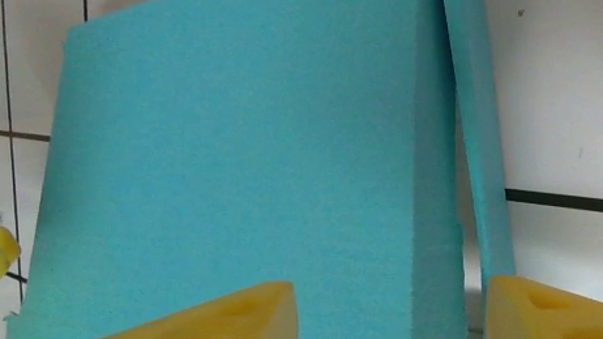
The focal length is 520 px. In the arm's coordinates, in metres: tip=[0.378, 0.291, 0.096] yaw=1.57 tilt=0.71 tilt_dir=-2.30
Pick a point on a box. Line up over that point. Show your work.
Box: pixel (249, 164)
Where the gripper would land: (511, 230)
Offset right in the picture: about -0.075 m
Offset up in the picture: about 0.019 m
Picture right, in the arm's axes = (cos(yaw), sin(yaw)) = (cos(1.57), sin(1.57)) = (0.001, 1.000)
Picture up, in the arm's axes = (-sin(yaw), cos(yaw)) = (-1.000, 0.001)
Move = offset right * picture right + offset up * picture up = -0.075 * (0.001, 1.000) + 0.019 * (-1.000, 0.001) = (-0.019, -0.075) m
New position = tip + move = (0.378, 0.291) + (-0.019, -0.075) = (0.359, 0.216) m
Length of the move = sqrt((-0.019)^2 + (-0.075)^2) = 0.077 m
Lined up before moving (within 0.02 m)? 0.077 >= 0.02, so no
